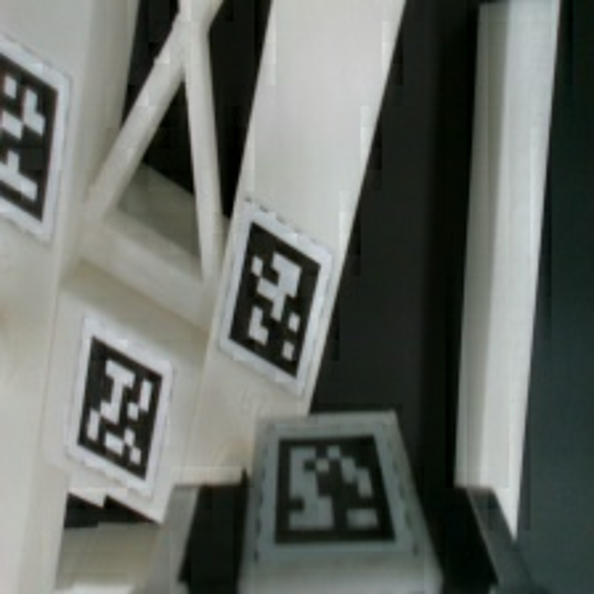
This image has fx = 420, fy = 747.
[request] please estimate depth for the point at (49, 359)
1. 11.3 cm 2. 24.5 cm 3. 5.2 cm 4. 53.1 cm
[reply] 1
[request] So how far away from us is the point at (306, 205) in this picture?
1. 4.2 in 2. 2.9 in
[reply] 1
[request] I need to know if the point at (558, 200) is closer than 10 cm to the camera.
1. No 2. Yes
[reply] 1
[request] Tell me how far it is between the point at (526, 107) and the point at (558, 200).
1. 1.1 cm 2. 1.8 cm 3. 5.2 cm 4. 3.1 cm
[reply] 3
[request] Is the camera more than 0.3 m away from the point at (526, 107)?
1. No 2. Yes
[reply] 1
